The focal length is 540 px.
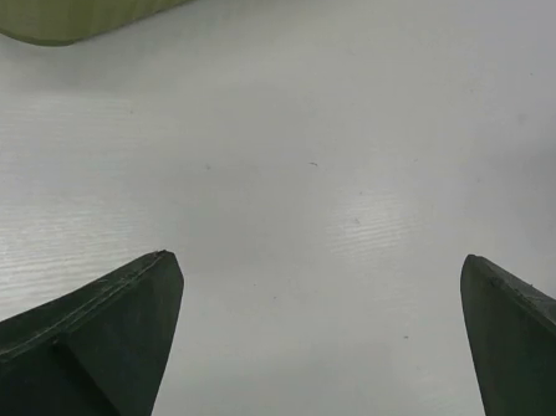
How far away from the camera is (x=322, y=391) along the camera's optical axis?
0.42m

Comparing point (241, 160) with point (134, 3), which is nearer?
point (134, 3)

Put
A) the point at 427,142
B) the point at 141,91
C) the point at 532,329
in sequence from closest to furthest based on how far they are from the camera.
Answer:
the point at 532,329 < the point at 141,91 < the point at 427,142

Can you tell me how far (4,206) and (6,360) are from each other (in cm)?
32.0

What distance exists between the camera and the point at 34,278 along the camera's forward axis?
365mm

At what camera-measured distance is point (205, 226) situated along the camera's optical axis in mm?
413

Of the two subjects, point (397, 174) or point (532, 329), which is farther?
point (397, 174)

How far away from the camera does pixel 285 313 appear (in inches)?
16.57

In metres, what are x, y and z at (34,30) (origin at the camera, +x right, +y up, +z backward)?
(-0.157, 0.115, -0.365)

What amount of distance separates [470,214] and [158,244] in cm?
29.6

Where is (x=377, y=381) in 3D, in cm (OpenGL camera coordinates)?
(8.2, -14.3, -43.7)

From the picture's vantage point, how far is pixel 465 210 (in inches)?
20.04

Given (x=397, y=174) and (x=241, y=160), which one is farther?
(x=397, y=174)

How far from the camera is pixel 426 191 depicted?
49.6 centimetres

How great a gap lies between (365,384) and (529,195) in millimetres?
274

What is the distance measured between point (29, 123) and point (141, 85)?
82 mm

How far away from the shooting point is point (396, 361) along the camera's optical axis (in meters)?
0.45

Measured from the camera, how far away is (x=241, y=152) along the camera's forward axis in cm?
43.7

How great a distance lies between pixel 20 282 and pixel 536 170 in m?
0.49

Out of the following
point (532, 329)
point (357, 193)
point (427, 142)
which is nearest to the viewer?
point (532, 329)

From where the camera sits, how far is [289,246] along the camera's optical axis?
1.423ft

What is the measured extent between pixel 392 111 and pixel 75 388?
44.8 centimetres

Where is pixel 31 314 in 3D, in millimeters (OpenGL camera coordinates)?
(-44, -19, -102)
